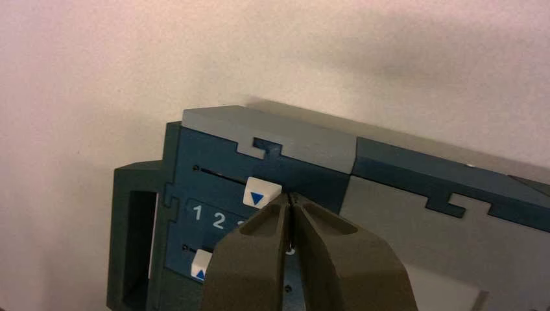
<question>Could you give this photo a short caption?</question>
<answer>Robot gripper over a slider panel</answer>
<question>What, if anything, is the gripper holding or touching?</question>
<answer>The gripper's tips are right by a white slider knob on the panel, but it isn't clear whether they are touching it.</answer>
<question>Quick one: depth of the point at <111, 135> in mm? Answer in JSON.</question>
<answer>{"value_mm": 289}</answer>
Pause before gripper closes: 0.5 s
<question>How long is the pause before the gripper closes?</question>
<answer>0.5 s</answer>
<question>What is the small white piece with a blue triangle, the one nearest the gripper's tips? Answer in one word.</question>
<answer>Slider</answer>
